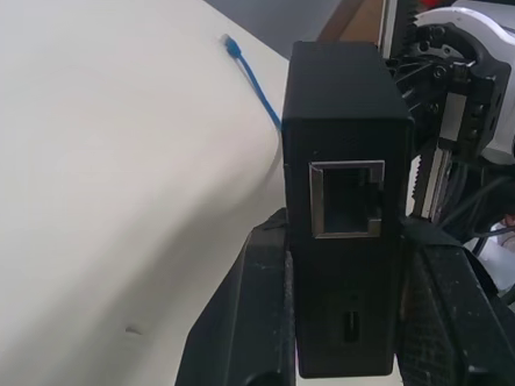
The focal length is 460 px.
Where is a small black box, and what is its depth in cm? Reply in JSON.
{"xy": [347, 124], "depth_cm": 7.6}
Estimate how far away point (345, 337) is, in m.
0.089
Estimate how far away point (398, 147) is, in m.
0.076
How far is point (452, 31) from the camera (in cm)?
18.1
